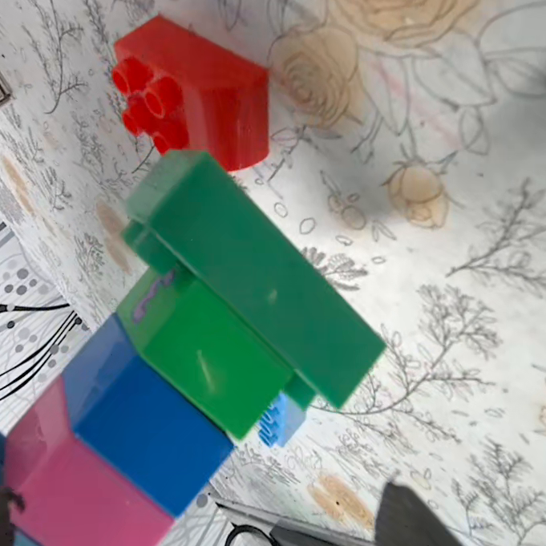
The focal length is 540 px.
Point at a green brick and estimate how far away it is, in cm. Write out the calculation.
Position in the image: (188, 333)
Opposite edges: (134, 287), (268, 407)
Size in the image = √((268 - 134)² + (407 - 287)²) = 180 px
Actual size ≈ 4.0 cm
Distance = focal length × actual size / size in the image = 540 × 4.0 / 180 = 12.0 cm
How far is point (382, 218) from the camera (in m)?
0.15
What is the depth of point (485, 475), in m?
0.19
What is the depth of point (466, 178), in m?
0.12
